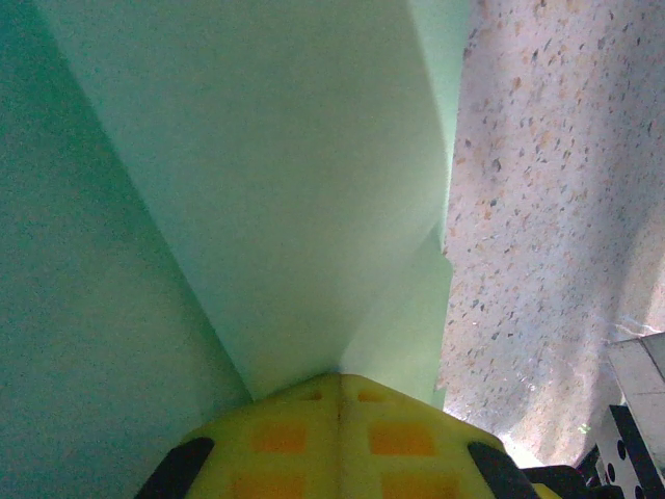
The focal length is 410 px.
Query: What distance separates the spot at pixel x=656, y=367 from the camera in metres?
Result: 0.099
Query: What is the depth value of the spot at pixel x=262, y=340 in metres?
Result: 0.073
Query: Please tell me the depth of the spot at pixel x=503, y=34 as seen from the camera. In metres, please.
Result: 0.087
